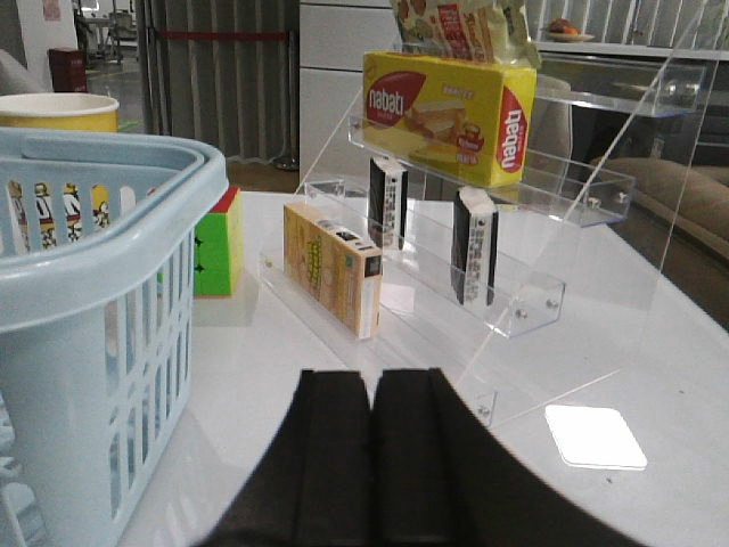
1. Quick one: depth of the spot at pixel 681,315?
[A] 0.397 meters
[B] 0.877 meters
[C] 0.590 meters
[C] 0.590 meters
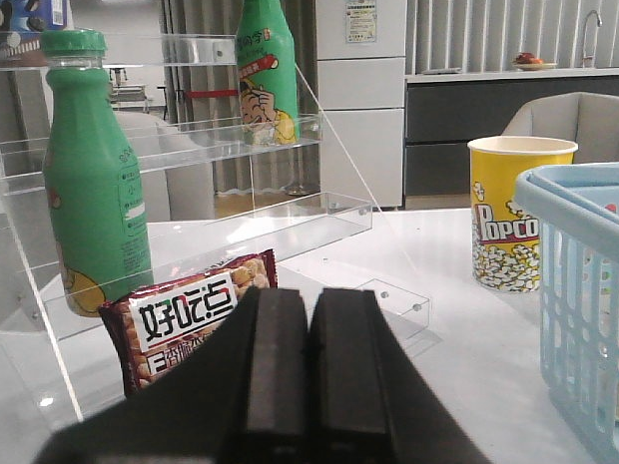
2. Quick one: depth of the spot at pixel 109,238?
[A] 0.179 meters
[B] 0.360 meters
[B] 0.360 meters
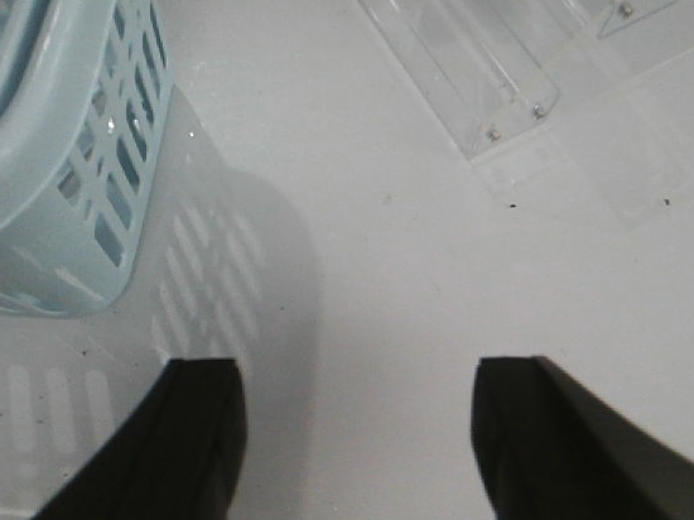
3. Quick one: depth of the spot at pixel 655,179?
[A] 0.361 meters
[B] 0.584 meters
[A] 0.361 meters
